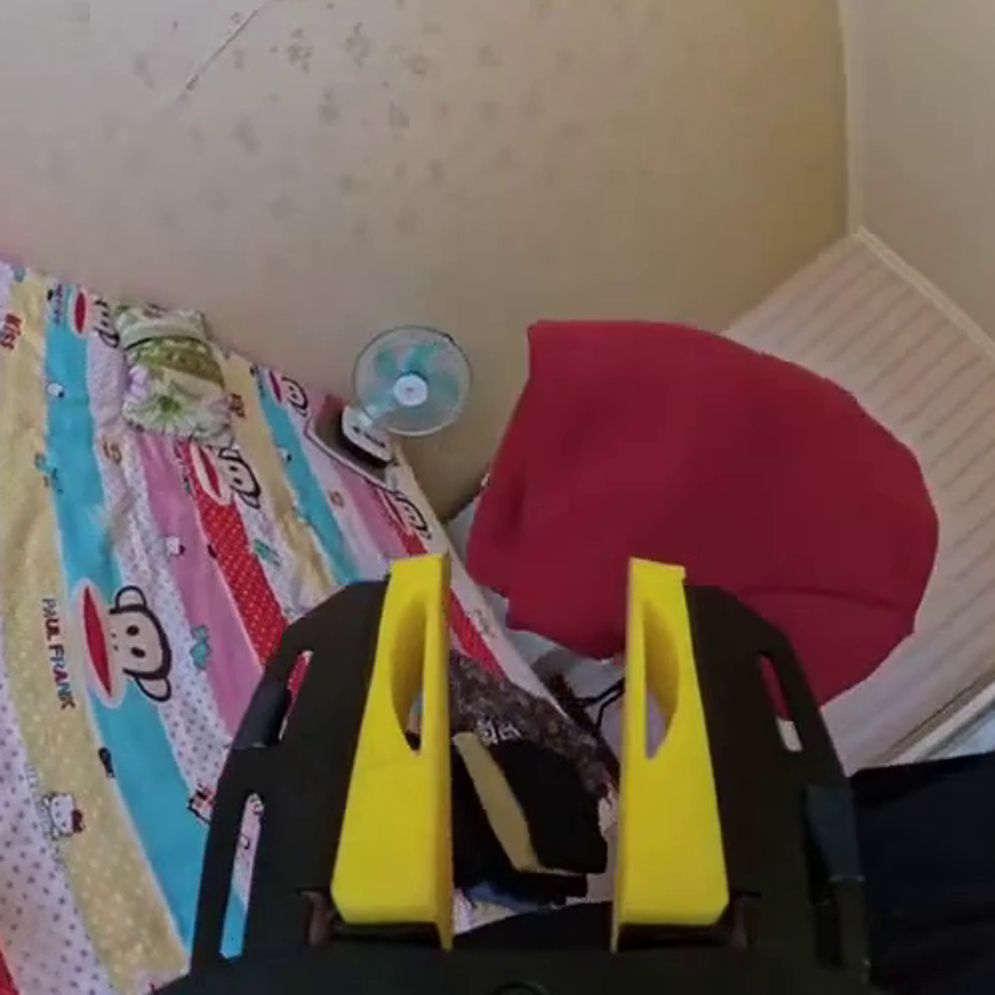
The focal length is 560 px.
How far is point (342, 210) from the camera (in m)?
1.195
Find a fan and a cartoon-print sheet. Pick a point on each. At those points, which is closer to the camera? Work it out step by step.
Fan: at (408, 384), depth ≈ 152.0 cm
Cartoon-print sheet: at (40, 644), depth ≈ 54.6 cm
Comparison: 54.6 < 152.0
Closer: cartoon-print sheet
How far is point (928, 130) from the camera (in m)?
1.346
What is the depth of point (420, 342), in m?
1.459
